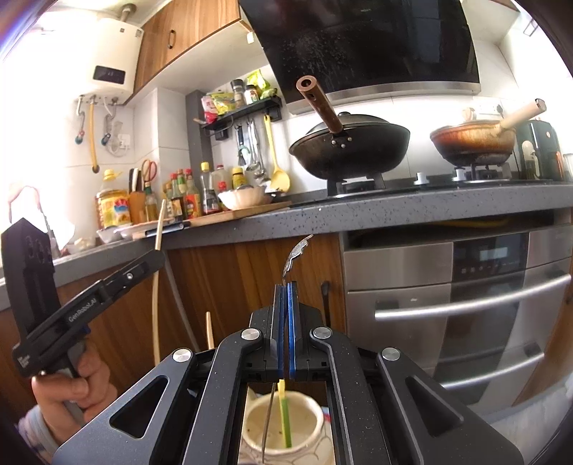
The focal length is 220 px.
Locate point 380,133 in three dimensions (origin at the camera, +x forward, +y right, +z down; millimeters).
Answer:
(439, 216, -238)

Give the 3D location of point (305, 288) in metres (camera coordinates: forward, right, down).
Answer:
(0.416, 0.035, 0.101)

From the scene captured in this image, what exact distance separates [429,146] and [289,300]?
0.93 metres

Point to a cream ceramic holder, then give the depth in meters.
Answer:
(315,419), 0.155 meters

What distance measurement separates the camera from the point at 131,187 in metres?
0.81

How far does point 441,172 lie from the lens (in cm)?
71.4

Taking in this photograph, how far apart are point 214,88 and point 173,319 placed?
1.17 meters

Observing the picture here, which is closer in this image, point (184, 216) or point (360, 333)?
point (360, 333)

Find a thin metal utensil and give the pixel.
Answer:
[295,254]

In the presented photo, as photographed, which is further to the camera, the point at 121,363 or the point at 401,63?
the point at 401,63

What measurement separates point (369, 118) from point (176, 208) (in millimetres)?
781

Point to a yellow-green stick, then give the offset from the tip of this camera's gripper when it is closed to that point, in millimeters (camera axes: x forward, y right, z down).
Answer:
(285, 422), offset (31, -2, 147)

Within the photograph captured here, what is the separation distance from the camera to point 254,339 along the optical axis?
0.08m

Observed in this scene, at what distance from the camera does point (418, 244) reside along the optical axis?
1.061ft

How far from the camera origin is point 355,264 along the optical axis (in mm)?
371

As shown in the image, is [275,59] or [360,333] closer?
[360,333]

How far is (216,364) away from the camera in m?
0.06

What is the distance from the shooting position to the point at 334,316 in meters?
0.40

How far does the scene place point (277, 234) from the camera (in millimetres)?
383

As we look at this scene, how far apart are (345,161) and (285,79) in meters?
0.54

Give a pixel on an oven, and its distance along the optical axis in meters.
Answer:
(466, 304), 0.264 meters
